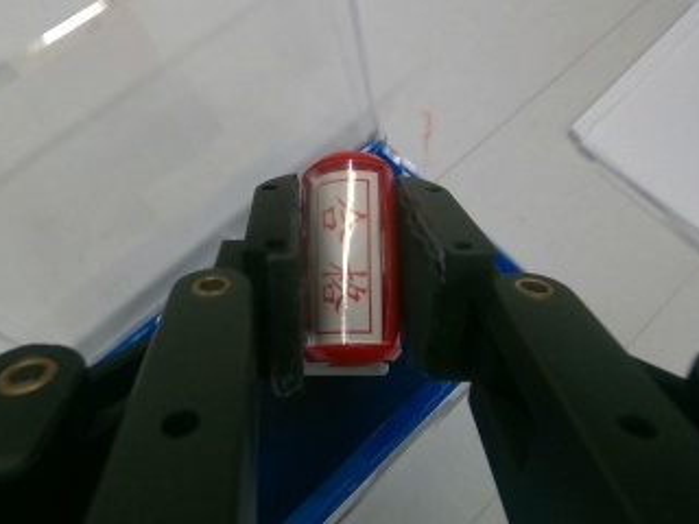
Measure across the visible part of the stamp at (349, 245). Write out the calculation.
Physical span ≈ 4.8 cm
Edges: (347, 151), (352, 365)
Span in the image = √((352 − 347)² + (365 − 151)²) = 214 px
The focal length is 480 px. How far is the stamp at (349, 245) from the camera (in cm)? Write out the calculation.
Distance from the camera = focal length × physical span / span in the image = 480 × 4.8 / 214 = 10.8 cm
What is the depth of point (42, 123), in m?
0.199
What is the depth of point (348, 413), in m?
0.148
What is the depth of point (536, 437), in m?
0.062
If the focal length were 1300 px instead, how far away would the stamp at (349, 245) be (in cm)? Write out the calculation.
Distance from the camera = focal length × physical span / span in the image = 1300 × 4.8 / 214 = 29.2 cm
